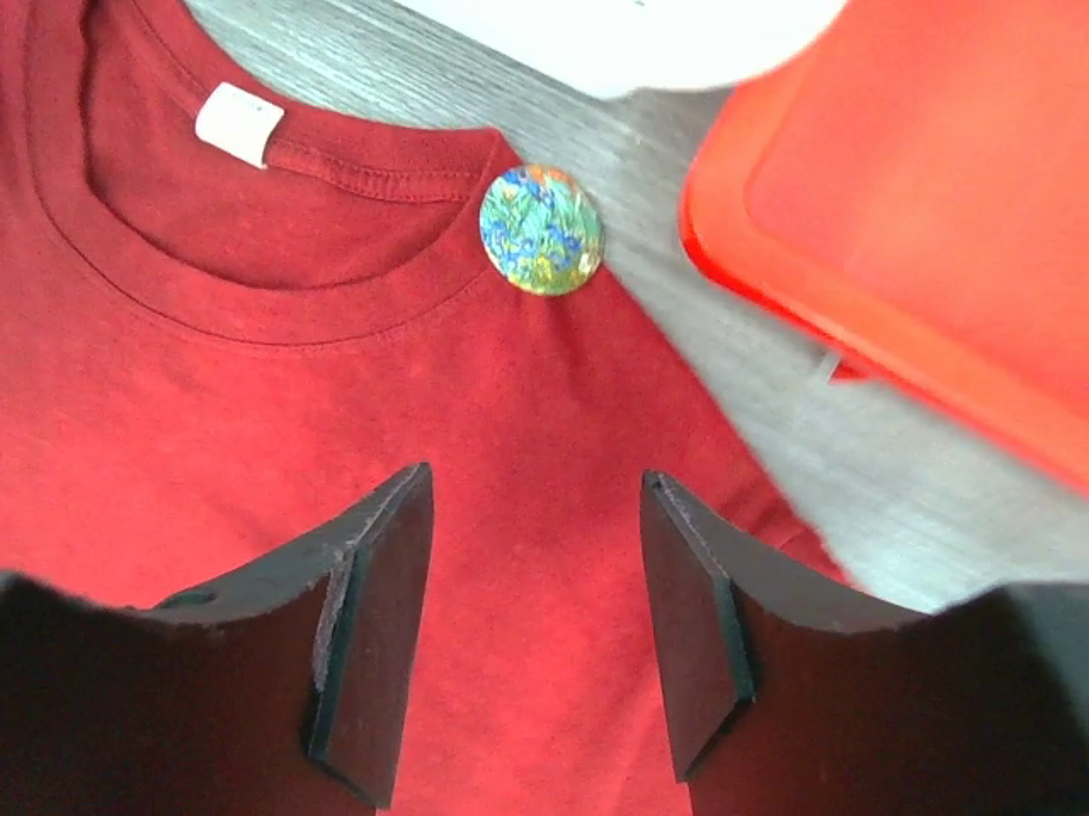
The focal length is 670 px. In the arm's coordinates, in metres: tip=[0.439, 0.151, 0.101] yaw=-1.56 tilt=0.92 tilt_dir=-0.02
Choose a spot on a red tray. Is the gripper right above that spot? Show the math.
Red tray: at (919, 204)
Spot straight below the gripper: (531, 471)
Offset right in the image ≈ 0.131 m
Offset up in the image ≈ 0.091 m
Image right, in the arm's axes = (cos(yaw), sin(yaw)) = (cos(-1.56), sin(-1.56)) = (0.011, -1.000)
Image up, in the arm's axes = (-sin(yaw), cos(yaw)) = (1.000, 0.011)
Move = offset right * image right + offset up * image up = 0.131 * (0.011, -1.000) + 0.091 * (1.000, 0.011) = (0.092, -0.130) m
Goal = tip + move = (0.439, 0.151) + (0.092, -0.130) = (0.531, 0.021) m
Distance to move = sqrt(0.092^2 + (-0.130)^2) = 0.159 m
Lined up (within 0.02 m)? 0.159 >= 0.02, so no
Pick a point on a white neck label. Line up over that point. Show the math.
White neck label: at (239, 123)
Spot straight below the gripper: (531, 471)
Offset right in the image ≈ -0.100 m
Offset up in the image ≈ 0.118 m
Image right, in the arm's axes = (cos(yaw), sin(yaw)) = (cos(-1.56), sin(-1.56)) = (0.011, -1.000)
Image up, in the arm's axes = (-sin(yaw), cos(yaw)) = (1.000, 0.011)
Move = offset right * image right + offset up * image up = -0.100 * (0.011, -1.000) + 0.118 * (1.000, 0.011) = (0.117, 0.101) m
Goal = tip + move = (0.439, 0.151) + (0.117, 0.101) = (0.556, 0.252) m
Distance to move = sqrt(0.117^2 + 0.101^2) = 0.155 m
Already lined up (within 0.02 m)? 0.155 >= 0.02, so no
